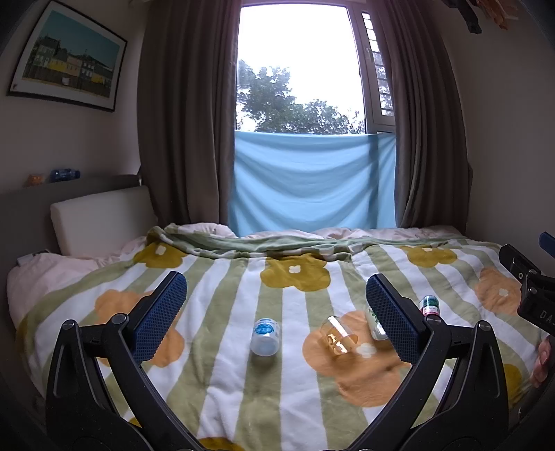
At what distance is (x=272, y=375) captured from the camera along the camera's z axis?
0.348 m

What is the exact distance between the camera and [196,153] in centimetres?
102.9

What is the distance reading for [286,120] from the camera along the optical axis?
1.223m

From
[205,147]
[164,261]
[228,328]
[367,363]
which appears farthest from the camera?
[205,147]

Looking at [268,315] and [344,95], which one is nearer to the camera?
[268,315]

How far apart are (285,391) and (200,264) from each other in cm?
59.0

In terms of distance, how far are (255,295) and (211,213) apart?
24.23 inches

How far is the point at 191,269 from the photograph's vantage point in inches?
29.18

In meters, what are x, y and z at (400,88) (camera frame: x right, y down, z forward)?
(0.720, -0.737, 0.944)

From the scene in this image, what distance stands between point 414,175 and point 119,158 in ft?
5.762

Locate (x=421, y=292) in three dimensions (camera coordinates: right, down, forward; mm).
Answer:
(467, 252, 542)

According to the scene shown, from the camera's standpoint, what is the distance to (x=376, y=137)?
4.022 ft

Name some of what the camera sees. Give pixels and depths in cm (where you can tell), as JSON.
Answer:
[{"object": "headboard cushion", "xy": [101, 215], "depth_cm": 74.5}, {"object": "white-and-blue bottle", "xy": [265, 337], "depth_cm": 39.7}, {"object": "flowered blanket", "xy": [225, 382], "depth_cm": 32.3}, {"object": "small clear amber-tinted cup", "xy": [338, 335]}]

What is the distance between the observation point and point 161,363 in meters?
0.336

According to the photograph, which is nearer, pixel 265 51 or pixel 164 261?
pixel 164 261

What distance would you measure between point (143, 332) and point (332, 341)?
1.424ft

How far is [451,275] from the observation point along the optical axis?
0.558m

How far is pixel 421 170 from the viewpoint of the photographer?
3.484 feet
